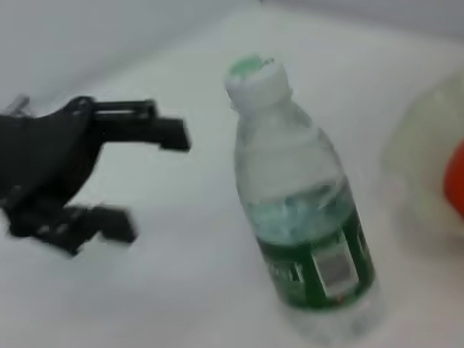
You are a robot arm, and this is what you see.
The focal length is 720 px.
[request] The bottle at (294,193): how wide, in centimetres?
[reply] 5.7cm.
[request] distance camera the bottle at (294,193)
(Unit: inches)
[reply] 14.9in.
